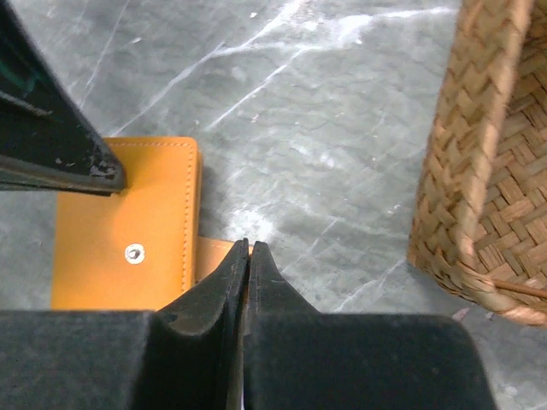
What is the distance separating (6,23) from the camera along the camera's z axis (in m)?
0.12

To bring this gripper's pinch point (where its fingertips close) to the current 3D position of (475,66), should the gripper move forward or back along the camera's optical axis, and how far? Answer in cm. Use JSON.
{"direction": "back", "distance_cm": 3.4}

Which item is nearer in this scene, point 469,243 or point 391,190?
point 469,243

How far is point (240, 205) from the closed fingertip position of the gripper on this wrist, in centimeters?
3.4

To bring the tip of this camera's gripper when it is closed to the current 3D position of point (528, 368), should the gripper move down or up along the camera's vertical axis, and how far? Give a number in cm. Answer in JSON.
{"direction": "down", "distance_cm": 4.9}

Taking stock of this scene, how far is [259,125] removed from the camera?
0.18m

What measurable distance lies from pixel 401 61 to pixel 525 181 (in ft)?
0.23

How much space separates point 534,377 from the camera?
153mm

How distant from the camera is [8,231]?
0.20 meters

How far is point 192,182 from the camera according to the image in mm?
159

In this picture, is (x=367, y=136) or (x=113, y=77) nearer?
(x=367, y=136)

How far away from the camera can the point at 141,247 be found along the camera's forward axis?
159 mm

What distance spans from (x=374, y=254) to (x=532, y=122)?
0.273 ft

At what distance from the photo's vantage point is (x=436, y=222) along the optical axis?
12.1 cm

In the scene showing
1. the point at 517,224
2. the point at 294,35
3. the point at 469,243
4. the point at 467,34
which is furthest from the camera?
the point at 294,35

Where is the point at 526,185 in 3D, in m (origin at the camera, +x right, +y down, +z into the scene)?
(0.103, -0.008, 0.152)

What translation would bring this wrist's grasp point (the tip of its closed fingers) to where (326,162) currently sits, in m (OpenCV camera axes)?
(0.033, -0.037, 0.020)

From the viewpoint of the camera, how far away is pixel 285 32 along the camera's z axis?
17.4 centimetres

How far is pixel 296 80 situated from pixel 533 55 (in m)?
0.10

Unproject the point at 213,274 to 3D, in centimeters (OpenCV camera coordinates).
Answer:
(-1.7, 2.0, 10.6)

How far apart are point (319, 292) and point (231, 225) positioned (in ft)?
0.17

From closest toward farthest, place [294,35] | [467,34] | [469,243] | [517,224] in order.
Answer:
[469,243] < [467,34] < [517,224] < [294,35]

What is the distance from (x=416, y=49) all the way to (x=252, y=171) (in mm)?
90

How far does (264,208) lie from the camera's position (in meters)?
0.17

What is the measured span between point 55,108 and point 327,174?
113mm

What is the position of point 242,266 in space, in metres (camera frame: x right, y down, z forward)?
(-0.010, 0.018, 0.112)

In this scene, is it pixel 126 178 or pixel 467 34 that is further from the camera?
pixel 126 178
